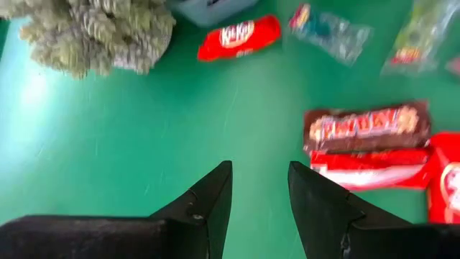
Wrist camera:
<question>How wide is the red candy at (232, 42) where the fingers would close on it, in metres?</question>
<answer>about 0.028m</answer>
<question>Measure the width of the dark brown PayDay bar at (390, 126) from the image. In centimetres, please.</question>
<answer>about 3.1cm</answer>
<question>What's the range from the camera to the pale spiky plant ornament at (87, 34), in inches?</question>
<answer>about 7.0in</answer>
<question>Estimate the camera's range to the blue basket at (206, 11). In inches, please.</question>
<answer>about 8.6in</answer>
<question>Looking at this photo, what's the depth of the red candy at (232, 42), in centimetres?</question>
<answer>about 21.9cm</answer>
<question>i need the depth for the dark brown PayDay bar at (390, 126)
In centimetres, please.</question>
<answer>about 17.7cm</answer>
